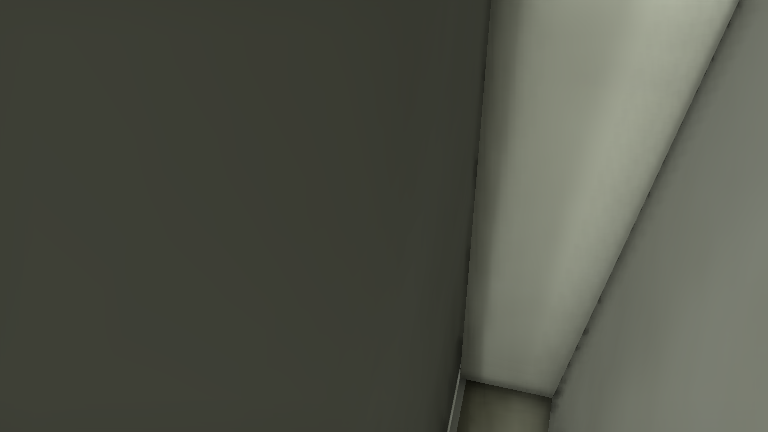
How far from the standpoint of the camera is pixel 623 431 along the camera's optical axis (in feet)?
1.609

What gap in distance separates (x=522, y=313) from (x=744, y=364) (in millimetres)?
521

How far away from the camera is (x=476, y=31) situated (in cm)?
37.2

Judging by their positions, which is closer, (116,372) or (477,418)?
(116,372)

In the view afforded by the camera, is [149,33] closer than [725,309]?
Yes

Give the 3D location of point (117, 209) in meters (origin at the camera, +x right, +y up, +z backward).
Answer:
(-0.025, 0.001, -0.065)

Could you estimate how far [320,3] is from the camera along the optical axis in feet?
0.366

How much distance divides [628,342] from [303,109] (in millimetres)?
477

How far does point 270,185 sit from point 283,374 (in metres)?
0.042

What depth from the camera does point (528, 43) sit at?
45.2cm

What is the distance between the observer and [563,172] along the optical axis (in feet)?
1.831

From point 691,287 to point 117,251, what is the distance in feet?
1.227

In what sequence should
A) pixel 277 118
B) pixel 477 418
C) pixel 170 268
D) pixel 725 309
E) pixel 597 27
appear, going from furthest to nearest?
1. pixel 477 418
2. pixel 597 27
3. pixel 725 309
4. pixel 277 118
5. pixel 170 268

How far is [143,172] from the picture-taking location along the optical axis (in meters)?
0.068

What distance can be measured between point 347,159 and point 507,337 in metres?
0.762

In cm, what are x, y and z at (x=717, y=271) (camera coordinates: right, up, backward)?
(16.6, -2.8, -34.0)

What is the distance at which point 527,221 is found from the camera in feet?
2.076

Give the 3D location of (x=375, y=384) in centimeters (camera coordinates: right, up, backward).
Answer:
(-0.3, -5.9, -23.8)

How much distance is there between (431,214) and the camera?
0.314 meters

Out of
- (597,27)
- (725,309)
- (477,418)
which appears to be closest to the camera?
(725,309)

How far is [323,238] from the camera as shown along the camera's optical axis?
13.8cm

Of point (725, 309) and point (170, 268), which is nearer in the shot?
point (170, 268)

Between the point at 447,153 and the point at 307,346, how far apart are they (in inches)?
8.22
